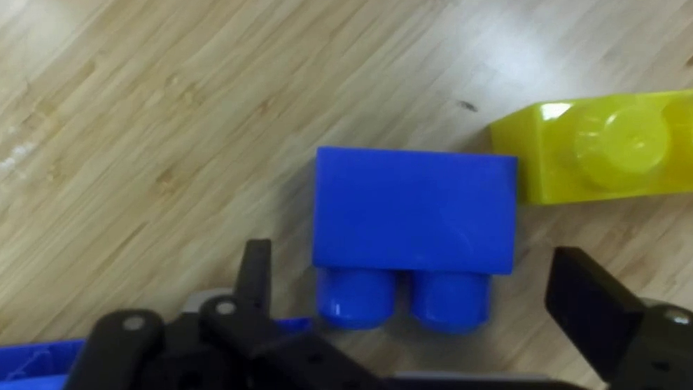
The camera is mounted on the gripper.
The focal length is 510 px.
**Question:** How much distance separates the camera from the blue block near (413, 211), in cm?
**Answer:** 16.1cm

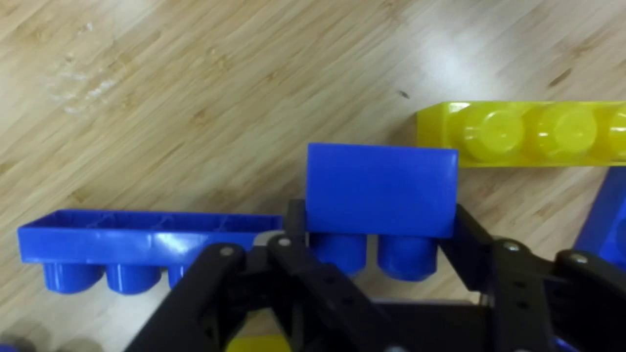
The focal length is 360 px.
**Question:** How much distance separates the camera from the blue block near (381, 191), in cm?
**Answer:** 15.0cm

